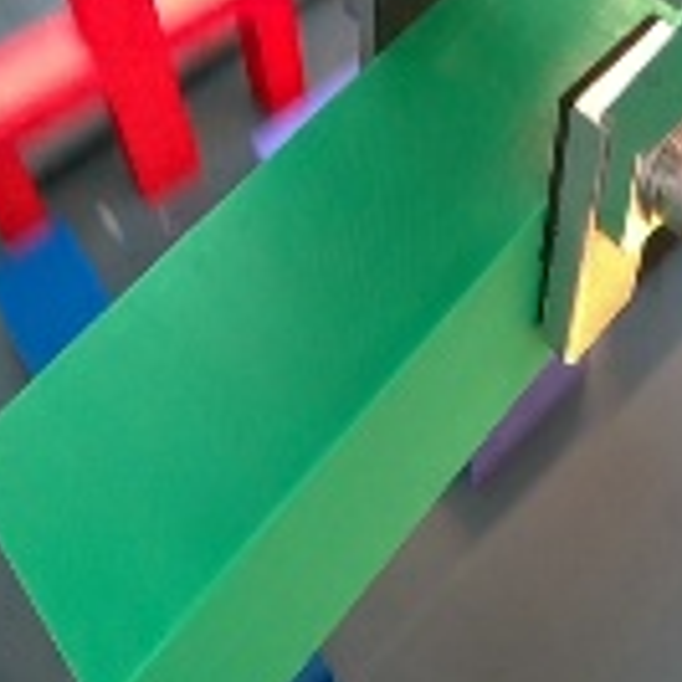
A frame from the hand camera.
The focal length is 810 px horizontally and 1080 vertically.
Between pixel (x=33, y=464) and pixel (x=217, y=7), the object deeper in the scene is pixel (x=217, y=7).
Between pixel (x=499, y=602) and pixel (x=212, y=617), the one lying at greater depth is pixel (x=499, y=602).
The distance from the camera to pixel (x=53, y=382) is 13.3 cm.
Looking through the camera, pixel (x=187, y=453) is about 12.5 cm away.
